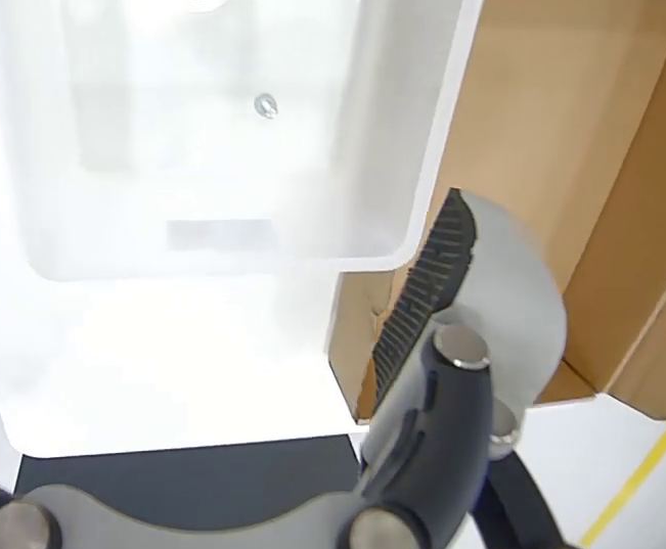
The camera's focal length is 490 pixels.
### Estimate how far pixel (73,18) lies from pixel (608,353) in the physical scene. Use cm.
46.4 centimeters

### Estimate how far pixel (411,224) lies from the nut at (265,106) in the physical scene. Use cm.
11.5 centimeters

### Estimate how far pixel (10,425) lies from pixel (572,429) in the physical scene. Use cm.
213.3 centimeters

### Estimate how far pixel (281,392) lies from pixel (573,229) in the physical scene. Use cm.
27.7 centimeters

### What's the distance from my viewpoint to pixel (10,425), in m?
0.398 meters

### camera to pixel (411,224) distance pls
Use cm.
26.2 centimeters

